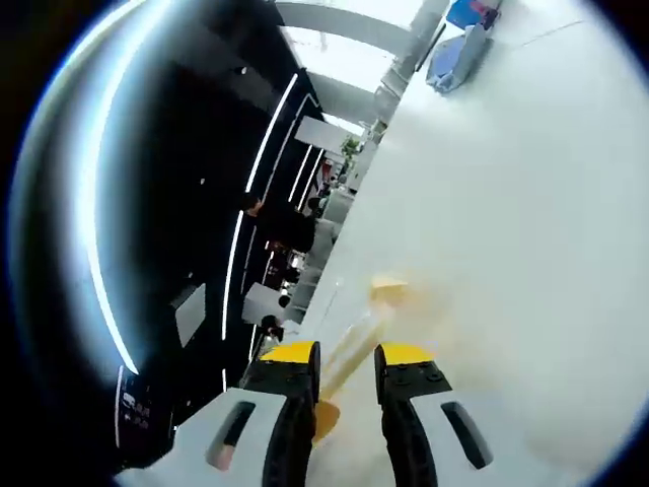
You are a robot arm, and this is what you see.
Which has the lower depth value, the point at (475, 240) or the point at (202, 306)?
The point at (475, 240).
From the camera, how far is the point at (451, 119) (centimetres)?
21.3 centimeters.
how far away is the point at (390, 321) from the camera in this shot
Answer in centimetres.
19.7 centimeters.
how far the point at (202, 306) from the point at (505, 264)
Answer in centimetres.
420.9 centimeters.
Farther one, the point at (476, 246) or the point at (433, 131)?
The point at (433, 131).
For this image, determine the depth of the point at (505, 264). Answer in centimetres.
9.1 centimeters.
